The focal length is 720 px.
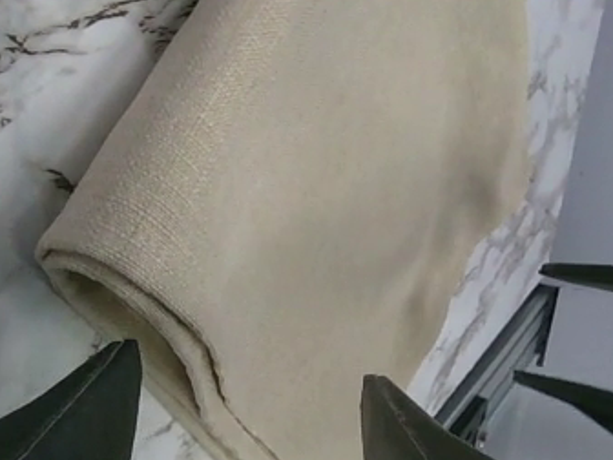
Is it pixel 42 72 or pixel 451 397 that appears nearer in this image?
pixel 42 72

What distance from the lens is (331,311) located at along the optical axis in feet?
0.929

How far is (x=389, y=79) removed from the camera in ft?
0.893

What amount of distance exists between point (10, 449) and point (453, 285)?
0.320 meters

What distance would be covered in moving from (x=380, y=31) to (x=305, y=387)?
135 millimetres

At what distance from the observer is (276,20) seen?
180 mm

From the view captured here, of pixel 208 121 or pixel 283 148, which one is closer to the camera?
pixel 208 121

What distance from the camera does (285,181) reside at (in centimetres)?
22.5

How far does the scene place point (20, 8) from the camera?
0.455ft

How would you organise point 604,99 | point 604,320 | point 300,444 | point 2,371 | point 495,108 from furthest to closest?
point 604,320, point 604,99, point 495,108, point 300,444, point 2,371

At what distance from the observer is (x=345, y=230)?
0.901ft

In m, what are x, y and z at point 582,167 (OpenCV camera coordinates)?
(0.257, -0.057, 0.683)

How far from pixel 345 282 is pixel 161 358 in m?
0.111

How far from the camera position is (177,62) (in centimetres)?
15.9

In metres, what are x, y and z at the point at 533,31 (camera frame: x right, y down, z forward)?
(0.138, -0.120, 0.454)

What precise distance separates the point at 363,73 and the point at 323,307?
8.8 cm

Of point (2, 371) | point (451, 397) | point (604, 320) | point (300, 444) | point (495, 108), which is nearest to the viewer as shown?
point (2, 371)

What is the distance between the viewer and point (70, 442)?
0.328 feet

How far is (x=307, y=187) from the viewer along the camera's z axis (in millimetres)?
239

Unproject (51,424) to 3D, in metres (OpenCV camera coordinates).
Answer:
(-0.038, 0.029, 0.104)

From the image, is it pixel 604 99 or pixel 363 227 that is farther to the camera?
pixel 604 99

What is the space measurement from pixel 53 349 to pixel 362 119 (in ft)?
0.466

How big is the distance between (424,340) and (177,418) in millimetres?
190
